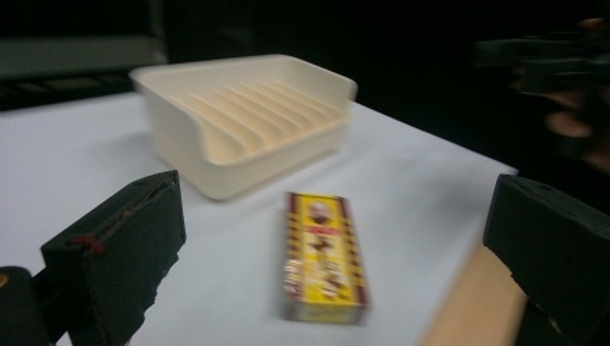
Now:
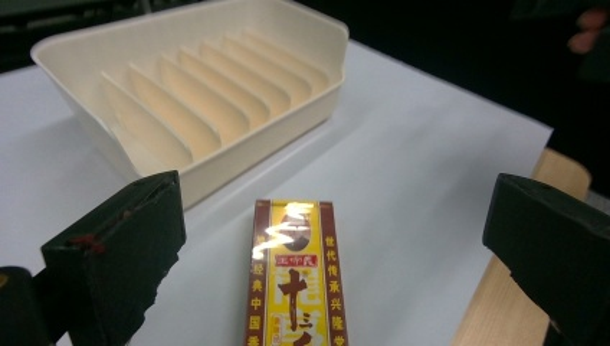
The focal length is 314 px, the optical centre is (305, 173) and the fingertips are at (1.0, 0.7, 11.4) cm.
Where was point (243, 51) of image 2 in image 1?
[273, 93]
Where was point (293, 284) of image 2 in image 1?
[322, 244]
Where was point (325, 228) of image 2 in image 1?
[344, 212]
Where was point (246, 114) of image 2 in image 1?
[281, 127]
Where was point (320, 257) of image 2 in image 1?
[341, 230]
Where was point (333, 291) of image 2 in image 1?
[353, 251]
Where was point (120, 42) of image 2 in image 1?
[189, 78]
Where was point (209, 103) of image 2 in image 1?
[250, 122]
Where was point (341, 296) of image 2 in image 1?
[360, 255]
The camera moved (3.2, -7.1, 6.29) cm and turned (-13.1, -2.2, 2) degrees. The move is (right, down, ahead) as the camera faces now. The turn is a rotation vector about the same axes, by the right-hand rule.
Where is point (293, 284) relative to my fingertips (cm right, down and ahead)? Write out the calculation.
In image 1: (322, 244)
Lens distortion: small
Without the rotation = (322, 244) rotated by (13.1, 2.2, -2) degrees = (335, 170)
Disparity in y = 170 − 284 = -114 px
Pixels from centre = 170 − 173 = -3 px
Depth = (focal length × move down − pixels from centre × move ahead) ÷ disparity = (314 × (-7.1) − (-3) × 6.29) ÷ (-114) = (-2229.4 − (-18.87)) ÷ (-114) = -2210.53 ÷ (-114) = 19.4 cm
Right of the camera = (x − centre x) × depth ÷ focal length = (293 − 305) × 19.4 ÷ 314 = -0.7 cm
Down from the camera = (y − centre y) × depth ÷ focal length = (284 − 173) × 19.4 ÷ 314 = 6.9 cm
Offset = (right, down, depth) − fingertips = (-0.7, 6.9, 19.4) − (1.0, 0.7, 11.4) = (-1.7, 6.2, 8.0) cm
Would the fingertips close on that exact spot? no
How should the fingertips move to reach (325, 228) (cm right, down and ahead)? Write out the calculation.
In image 1: (344, 212)
Lens distortion: small
Without the rotation = (344, 212) rotated by (13.1, 2.2, -2) degrees = (356, 138)
Disparity in y = 138 − 228 = -90 px
Pixels from centre = 138 − 173 = -35 px
Depth = (focal length × move down − pixels from centre × move ahead) ÷ disparity = (314 × (-7.1) − (-35) × 6.29) ÷ (-90) = (-2229.4 − (-220.15)) ÷ (-90) = -2009.25 ÷ (-90) = 22.3 cm
Right of the camera = (x − centre x) × depth ÷ focal length = (325 − 305) × 22.3 ÷ 314 = 1.4 cm
Down from the camera = (y − centre y) × depth ÷ focal length = (228 − 173) × 22.3 ÷ 314 = 3.9 cm
Offset = (right, down, depth) − fingertips = (1.4, 3.9, 22.3) − (1.0, 0.7, 11.4) = (0.4, 3.2, 10.9) cm
Would the fingertips close on that exact spot? no
